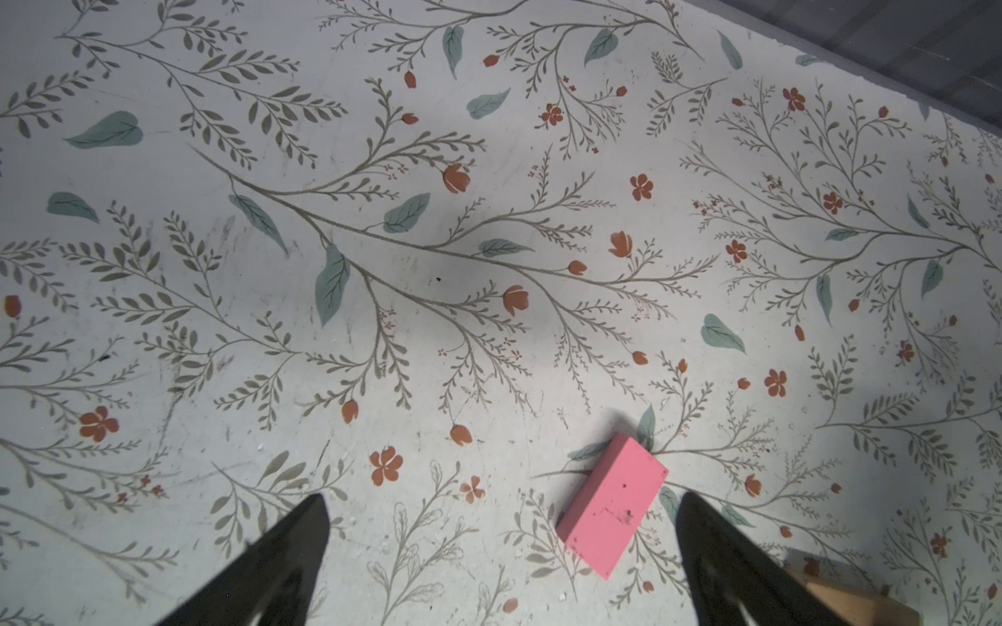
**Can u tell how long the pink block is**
~59 mm.

